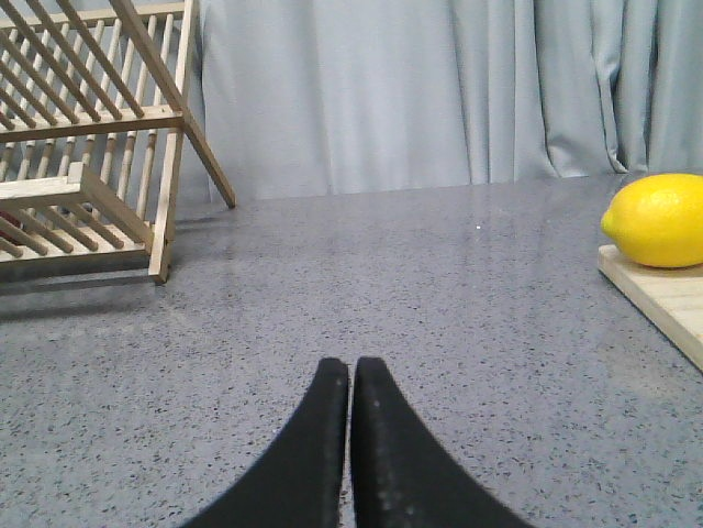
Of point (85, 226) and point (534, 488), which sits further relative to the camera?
point (85, 226)

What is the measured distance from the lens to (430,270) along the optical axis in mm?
474

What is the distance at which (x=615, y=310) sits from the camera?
0.370 m

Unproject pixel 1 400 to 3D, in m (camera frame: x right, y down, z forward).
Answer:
(-0.215, 0.098, 0.336)

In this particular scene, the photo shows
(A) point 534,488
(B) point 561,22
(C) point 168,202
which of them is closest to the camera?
(A) point 534,488

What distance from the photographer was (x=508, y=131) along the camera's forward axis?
0.739 meters

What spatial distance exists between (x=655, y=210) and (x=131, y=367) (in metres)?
0.358

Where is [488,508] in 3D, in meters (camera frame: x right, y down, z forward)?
(0.016, 0.032, 0.065)

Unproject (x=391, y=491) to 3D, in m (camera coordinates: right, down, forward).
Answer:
(0.005, 0.031, 0.069)

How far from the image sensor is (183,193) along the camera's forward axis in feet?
2.643

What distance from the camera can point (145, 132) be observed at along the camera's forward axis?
65.5 cm

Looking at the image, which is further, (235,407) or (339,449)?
(235,407)

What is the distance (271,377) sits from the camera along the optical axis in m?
0.329

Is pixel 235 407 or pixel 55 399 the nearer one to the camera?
pixel 235 407

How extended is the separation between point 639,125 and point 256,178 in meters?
0.526

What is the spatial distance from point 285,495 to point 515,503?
188mm

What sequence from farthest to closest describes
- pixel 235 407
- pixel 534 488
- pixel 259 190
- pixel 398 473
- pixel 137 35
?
pixel 259 190 > pixel 137 35 > pixel 235 407 > pixel 534 488 > pixel 398 473

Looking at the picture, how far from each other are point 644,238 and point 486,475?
0.211m

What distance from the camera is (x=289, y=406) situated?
30.1 cm

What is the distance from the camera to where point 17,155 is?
0.661m

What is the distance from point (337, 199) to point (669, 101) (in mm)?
449

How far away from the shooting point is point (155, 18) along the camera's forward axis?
706 mm

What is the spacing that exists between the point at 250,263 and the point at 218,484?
302 mm
